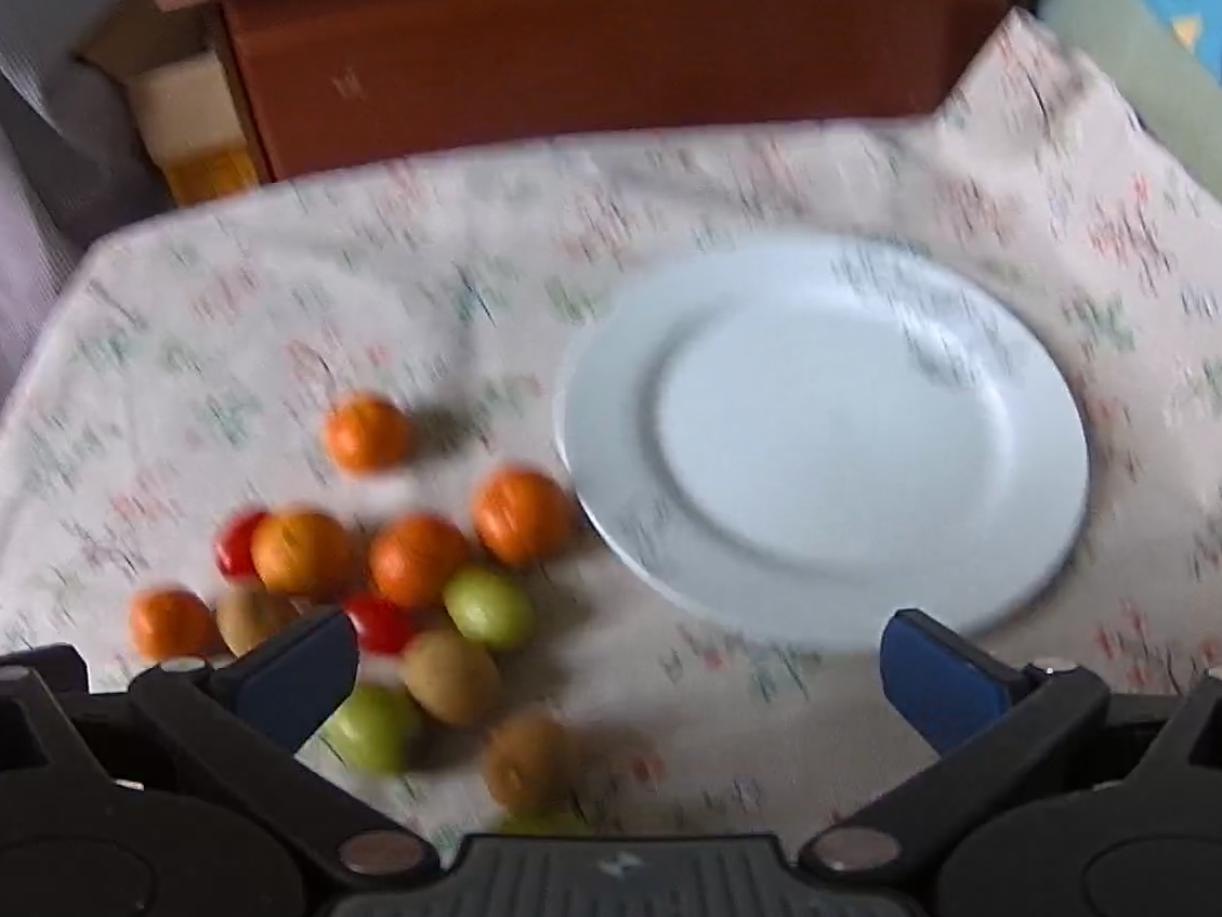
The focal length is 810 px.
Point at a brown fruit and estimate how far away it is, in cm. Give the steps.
Position in the image: (451, 678)
Opposite edges: (414, 639), (489, 714)
Span in pixels = √((489 − 414)² + (714 − 639)²) = 106 px
True span ≈ 3.2 cm
Depth = focal length × true span / span in pixels = 810 × 3.2 / 106 = 24.5 cm
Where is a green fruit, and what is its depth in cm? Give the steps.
Position in the image: (487, 604)
Opposite edges: (474, 640), (504, 575)
Span in pixels = √((504 − 474)² + (640 − 575)²) = 72 px
True span ≈ 2.3 cm
Depth = focal length × true span / span in pixels = 810 × 2.3 / 72 = 25.9 cm
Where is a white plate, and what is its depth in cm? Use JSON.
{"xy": [812, 437], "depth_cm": 29.9}
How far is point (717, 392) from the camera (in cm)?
31.6
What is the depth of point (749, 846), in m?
0.058
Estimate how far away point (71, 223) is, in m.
0.512
